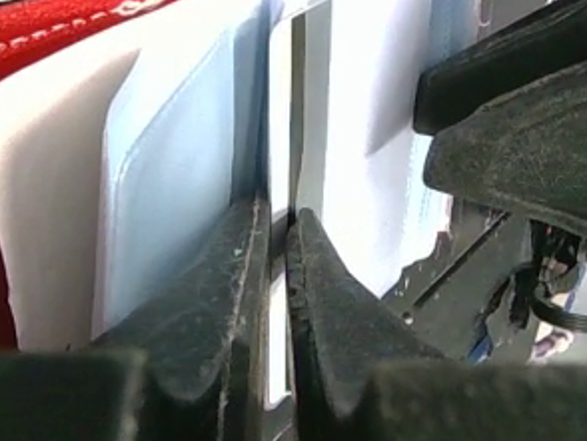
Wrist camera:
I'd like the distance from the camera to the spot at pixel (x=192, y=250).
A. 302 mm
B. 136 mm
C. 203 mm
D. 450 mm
B
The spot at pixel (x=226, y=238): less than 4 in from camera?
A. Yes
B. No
B
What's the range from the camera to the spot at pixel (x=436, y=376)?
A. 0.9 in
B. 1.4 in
B
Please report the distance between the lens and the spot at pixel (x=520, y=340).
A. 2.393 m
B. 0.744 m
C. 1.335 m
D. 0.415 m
D
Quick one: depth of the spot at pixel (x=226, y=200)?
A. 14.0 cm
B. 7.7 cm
A
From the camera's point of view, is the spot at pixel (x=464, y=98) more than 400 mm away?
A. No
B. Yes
A
